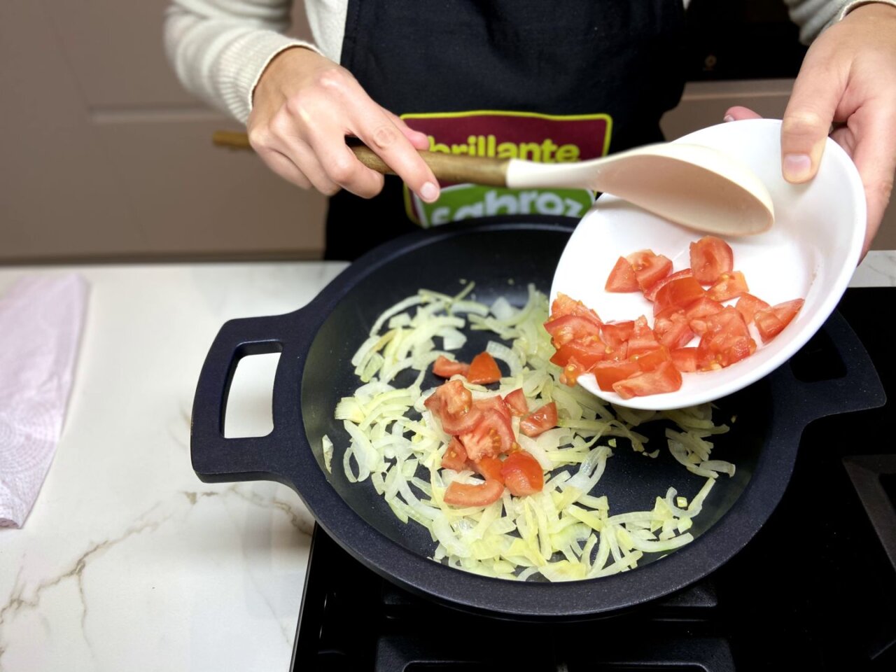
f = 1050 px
### Please compare the spot at (159, 362) and the wooden spoon and say which is nearer to the camera.
The wooden spoon

### 40 cm — is the wooden spoon handle at (432, 157) closer than that to the camera?
No

### Which is further off, the spot at (11, 368) or the white ceramic bowl at (764, 259)?
The spot at (11, 368)

### Let me check the distance from the wooden spoon at (621, 176) to the chopped tomato at (649, 381). In centimetres, please. Round it.
11 cm

### How far into the scene is the chopped tomato at (649, 381), counting from the camera, in centimetres? Round it.
56 cm

### What depth would a depth sensor at the camera report for the black frying pan, in centimetres? Round it.
60 cm

### Distance between the white ceramic bowl at (764, 259) and the spot at (614, 553) please
In centimetres, please. Round it.
18 cm

### what is distance between the black frying pan at (621, 480) and the wooden spoon handle at (432, 157)
In centimetres, please. Round it.
21 cm

